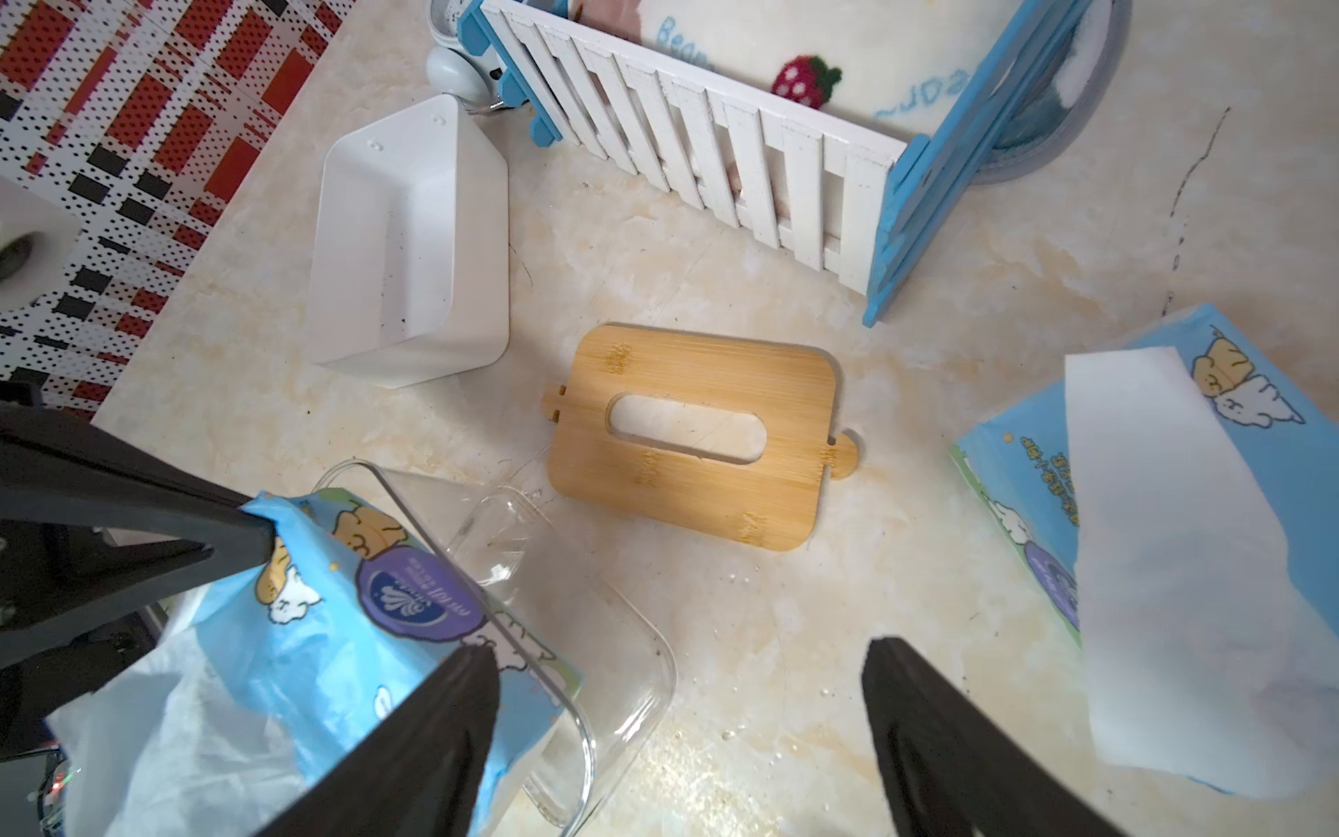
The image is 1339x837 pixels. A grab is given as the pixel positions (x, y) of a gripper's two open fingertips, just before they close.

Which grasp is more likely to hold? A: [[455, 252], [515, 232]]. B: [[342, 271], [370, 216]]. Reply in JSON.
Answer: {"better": "A", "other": "slips"}

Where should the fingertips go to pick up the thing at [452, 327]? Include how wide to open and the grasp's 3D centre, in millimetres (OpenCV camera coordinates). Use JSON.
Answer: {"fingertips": [[388, 405], [400, 336]], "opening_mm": 49, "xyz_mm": [-201, -28, 337]}

